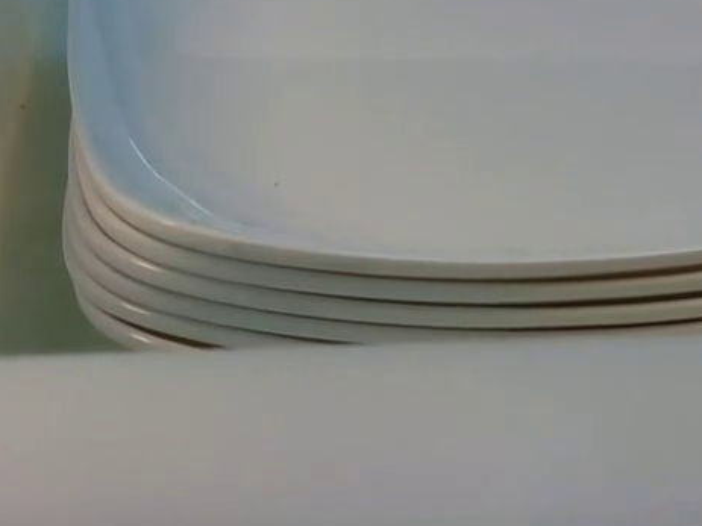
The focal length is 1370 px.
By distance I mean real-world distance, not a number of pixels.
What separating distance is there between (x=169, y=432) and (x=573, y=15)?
1.061 feet

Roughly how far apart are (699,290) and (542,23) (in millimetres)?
147

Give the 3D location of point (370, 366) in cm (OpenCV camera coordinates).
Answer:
(0.2, 1.0, 13.5)

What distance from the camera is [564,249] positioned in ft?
0.987

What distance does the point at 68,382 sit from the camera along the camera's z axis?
0.444ft

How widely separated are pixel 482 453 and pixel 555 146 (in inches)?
9.53

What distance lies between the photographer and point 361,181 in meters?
0.343

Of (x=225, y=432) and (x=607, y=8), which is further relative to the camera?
(x=607, y=8)

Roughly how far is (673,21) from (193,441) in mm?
327

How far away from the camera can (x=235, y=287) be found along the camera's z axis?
0.298 m

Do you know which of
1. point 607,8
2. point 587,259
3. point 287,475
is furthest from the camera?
point 607,8

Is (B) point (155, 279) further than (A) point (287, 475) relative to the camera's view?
Yes

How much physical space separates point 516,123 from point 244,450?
25.6cm

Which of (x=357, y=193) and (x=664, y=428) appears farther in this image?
(x=357, y=193)

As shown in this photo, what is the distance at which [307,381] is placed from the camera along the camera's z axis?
0.439 ft

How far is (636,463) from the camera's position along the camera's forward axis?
12.5cm

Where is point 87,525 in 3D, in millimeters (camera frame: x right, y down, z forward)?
(-23, 23, 122)

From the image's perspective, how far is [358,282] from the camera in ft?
0.963

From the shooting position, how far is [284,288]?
296mm

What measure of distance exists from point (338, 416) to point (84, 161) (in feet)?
0.672

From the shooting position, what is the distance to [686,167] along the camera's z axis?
34.7cm

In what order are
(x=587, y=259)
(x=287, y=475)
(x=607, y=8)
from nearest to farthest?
(x=287, y=475)
(x=587, y=259)
(x=607, y=8)

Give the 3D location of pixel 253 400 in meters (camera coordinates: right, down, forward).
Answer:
(-0.009, 0.013, 0.132)
